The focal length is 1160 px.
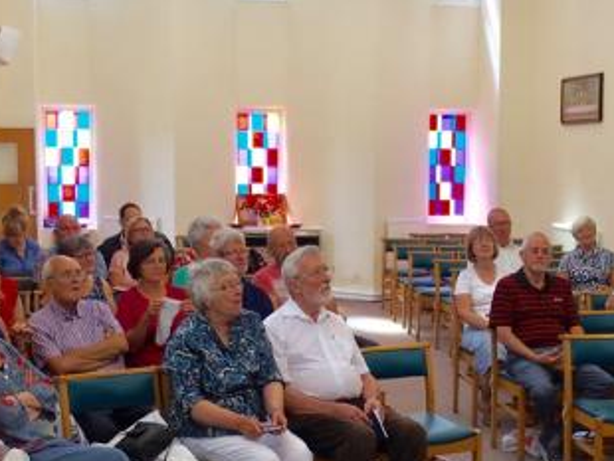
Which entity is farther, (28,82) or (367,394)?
(28,82)

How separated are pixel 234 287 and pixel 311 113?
9215 mm

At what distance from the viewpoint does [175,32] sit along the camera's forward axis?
1296 centimetres

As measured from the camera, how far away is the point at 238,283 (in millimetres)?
4252

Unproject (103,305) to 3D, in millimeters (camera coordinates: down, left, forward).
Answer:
(319, 856, 4884)

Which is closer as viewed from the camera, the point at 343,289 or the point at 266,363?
the point at 266,363

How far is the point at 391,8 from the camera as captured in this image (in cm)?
1310

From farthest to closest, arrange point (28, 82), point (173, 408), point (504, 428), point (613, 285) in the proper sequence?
point (28, 82)
point (613, 285)
point (504, 428)
point (173, 408)

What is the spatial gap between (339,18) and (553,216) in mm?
3320

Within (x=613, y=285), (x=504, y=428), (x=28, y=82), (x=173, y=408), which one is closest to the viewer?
(x=173, y=408)

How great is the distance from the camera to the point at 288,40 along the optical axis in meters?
13.3

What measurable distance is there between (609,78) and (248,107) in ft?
14.6

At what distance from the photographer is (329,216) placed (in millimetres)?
13361

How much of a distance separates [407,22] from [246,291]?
319 inches

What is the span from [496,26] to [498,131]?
1189mm

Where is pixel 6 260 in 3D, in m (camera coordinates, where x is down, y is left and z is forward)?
(0.21, 2.05, 7.95)

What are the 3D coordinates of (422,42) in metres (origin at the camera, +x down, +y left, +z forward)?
(-2.13, -1.32, 13.23)

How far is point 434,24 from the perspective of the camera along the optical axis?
13.3 metres

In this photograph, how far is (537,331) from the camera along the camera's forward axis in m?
5.82

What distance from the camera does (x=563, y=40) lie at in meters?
11.7

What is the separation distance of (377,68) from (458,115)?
120 centimetres

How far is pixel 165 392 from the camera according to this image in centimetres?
443

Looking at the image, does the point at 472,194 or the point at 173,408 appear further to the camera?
the point at 472,194
